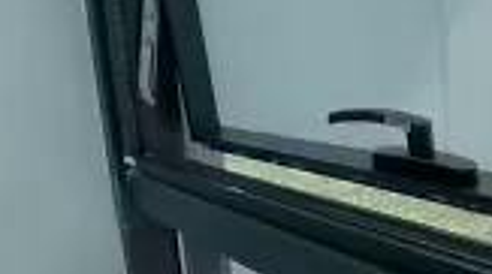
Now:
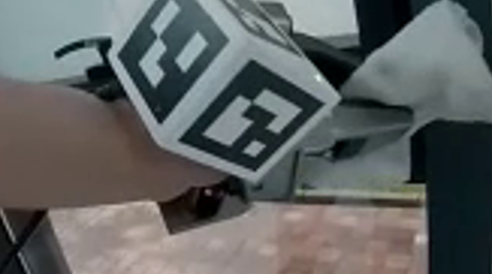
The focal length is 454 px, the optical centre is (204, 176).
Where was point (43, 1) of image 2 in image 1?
[325, 36]
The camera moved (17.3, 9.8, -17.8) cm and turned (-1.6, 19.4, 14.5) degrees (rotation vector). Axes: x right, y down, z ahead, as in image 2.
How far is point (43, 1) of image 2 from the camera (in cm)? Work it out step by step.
Match in image 1: (325, 36)
Lens distortion: too large to triangulate
Depth ≈ 65.6 cm
